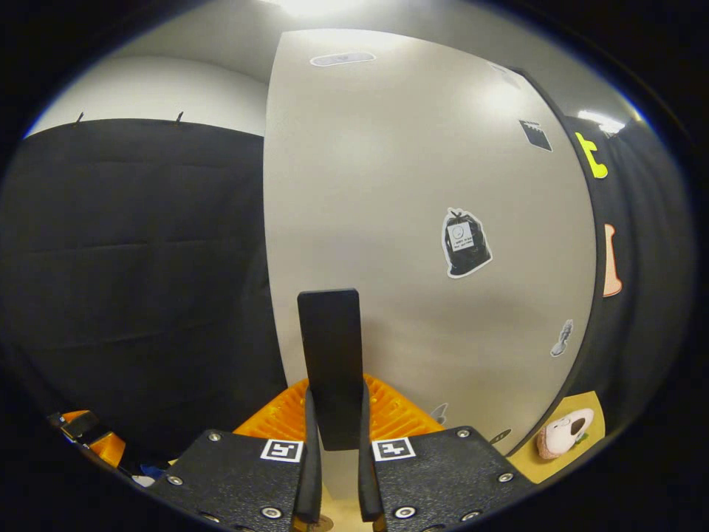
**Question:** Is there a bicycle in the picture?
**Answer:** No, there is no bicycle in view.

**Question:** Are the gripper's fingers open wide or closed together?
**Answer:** Closed, or nearly so

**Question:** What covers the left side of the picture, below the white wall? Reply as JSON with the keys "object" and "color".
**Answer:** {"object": "curtain or hanging cloth", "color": "black"}

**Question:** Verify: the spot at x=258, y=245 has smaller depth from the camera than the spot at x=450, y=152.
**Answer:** nope

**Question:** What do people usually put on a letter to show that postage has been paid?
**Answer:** A stamp

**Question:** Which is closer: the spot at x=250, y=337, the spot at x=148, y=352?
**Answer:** the spot at x=148, y=352

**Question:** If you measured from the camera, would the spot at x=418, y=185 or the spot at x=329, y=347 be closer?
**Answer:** the spot at x=329, y=347

